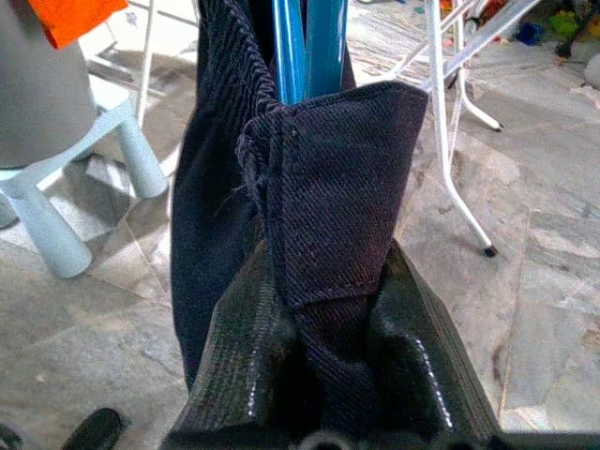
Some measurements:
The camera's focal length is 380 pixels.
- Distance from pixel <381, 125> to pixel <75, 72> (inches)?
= 28.2
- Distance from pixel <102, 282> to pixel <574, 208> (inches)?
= 51.9
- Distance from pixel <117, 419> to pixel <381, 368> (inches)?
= 30.9
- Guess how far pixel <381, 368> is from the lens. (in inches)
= 2.3
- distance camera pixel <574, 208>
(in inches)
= 45.3
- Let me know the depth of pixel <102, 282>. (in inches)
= 33.2
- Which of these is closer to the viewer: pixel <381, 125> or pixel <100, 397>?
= pixel <381, 125>
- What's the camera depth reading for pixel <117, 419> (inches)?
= 26.9
